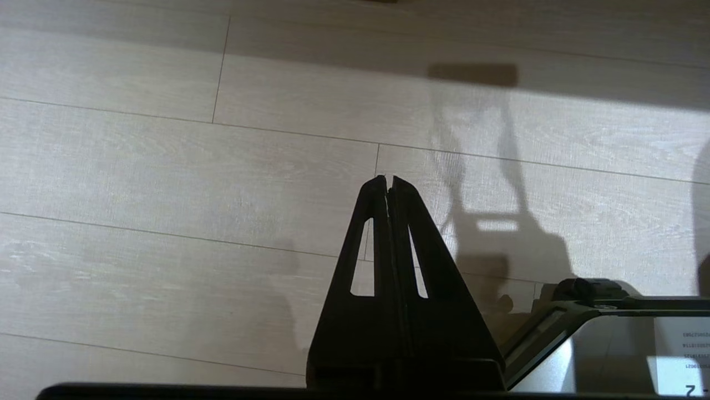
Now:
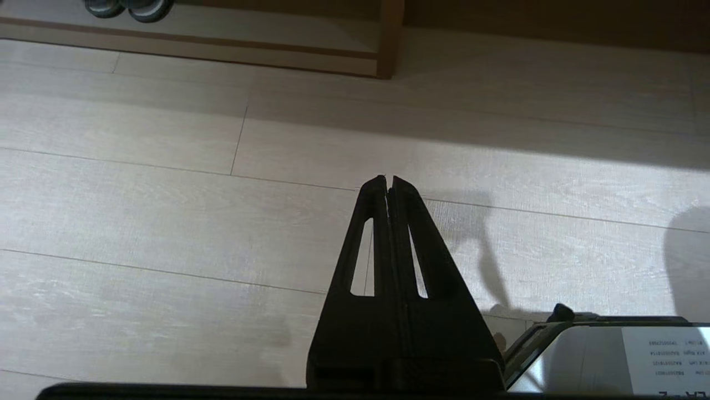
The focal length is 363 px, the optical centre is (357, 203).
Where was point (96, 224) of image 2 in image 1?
[67, 179]
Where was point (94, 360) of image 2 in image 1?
[85, 323]
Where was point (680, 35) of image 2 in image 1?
out of view
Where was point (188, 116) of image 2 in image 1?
[158, 51]
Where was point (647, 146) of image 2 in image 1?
[694, 87]
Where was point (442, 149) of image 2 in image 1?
[455, 91]
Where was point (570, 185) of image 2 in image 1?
[598, 134]
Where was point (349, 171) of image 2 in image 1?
[347, 118]
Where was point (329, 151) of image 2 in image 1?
[324, 93]
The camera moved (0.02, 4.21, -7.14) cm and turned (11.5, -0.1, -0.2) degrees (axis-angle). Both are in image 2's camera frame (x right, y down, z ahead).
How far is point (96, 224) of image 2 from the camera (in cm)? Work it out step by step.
Same point in image 1: (67, 179)
Lens distortion: small
Without the rotation = (67, 179) rotated by (-11.5, 0.1, 0.2) degrees = (66, 251)
Parallax in x = 66 - 96 = -30 px
Pixels from centre = 66 - 357 = -291 px
Depth = (focal length * move right - pixels from centre * move ahead) / parallax = (363 * 0.02 - (-291) * (-7.14)) / (-30) = (7.26 - 2077.74) / (-30) = -2070.48 / (-30) = 69.0 cm
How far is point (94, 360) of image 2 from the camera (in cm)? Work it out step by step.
Same point in image 1: (85, 323)
Lens distortion: small
Without the rotation = (85, 323) rotated by (-11.5, 0.1, 0.2) degrees = (60, 409)
Parallax in y = 409 - 360 = 49 px
Pixels from centre = 409 - 203 = 206 px
Depth = (focal length * move down - pixels from centre * move ahead) / parallax = (363 * 4.21 - 206 * (-7.14)) / 49 = (1528.23 - (-1470.84)) / 49 = 2999.07 / 49 = 61.2 cm
